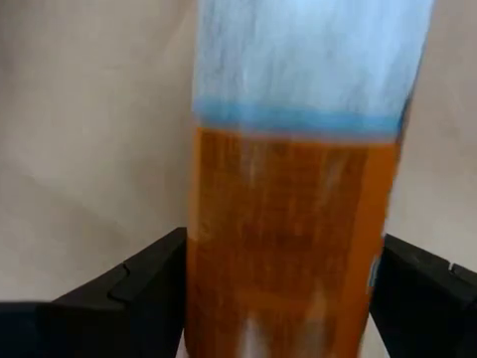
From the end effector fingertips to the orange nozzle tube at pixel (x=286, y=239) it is 0.043 m.
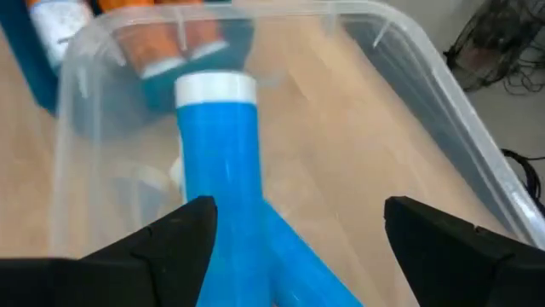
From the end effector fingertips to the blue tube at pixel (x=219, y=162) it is 0.051 m.
